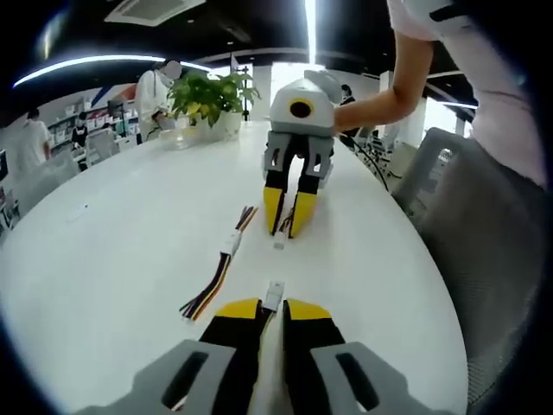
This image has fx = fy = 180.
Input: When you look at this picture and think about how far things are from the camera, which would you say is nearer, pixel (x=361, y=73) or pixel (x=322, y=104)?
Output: Pixel (x=322, y=104).
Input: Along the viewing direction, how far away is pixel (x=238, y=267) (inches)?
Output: 6.2 inches.
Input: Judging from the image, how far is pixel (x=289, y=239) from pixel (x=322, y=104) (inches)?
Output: 5.9 inches.
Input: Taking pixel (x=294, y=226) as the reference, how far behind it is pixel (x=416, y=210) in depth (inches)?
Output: 2.5 inches.
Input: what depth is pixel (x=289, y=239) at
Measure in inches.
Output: 7.6 inches.
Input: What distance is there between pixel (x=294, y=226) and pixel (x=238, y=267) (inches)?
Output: 2.8 inches.
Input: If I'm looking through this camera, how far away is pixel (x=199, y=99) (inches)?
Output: 20.5 inches.
